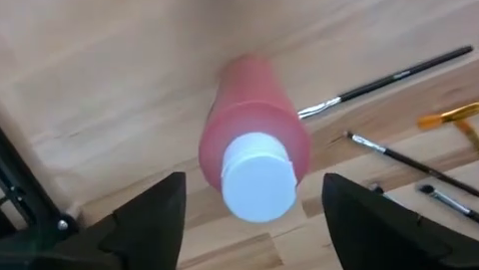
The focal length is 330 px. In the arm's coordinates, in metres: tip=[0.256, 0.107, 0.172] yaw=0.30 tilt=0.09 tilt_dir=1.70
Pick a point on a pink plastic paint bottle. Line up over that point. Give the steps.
Pink plastic paint bottle: pixel (255, 142)
Going straight down, the gripper lands at: (253, 187)
Offset right in the image ≈ 0.001 m
Offset up in the image ≈ 0.013 m
Image right, in the arm's axes = (cos(yaw), sin(yaw)) = (cos(0.30), sin(0.30)) = (0.955, 0.296)
Image up, in the arm's axes = (-sin(yaw), cos(yaw)) = (-0.296, 0.955)
Move = offset right * image right + offset up * image up = 0.001 * (0.955, 0.296) + 0.013 * (-0.296, 0.955) = (-0.003, 0.013) m
New position = tip + move = (0.256, 0.107) + (-0.003, 0.013) = (0.253, 0.120) m
Distance to move = sqrt((-0.003)^2 + 0.013^2) = 0.013 m
Lined up already (within 0.02 m)? 0.013 < 0.02, so yes
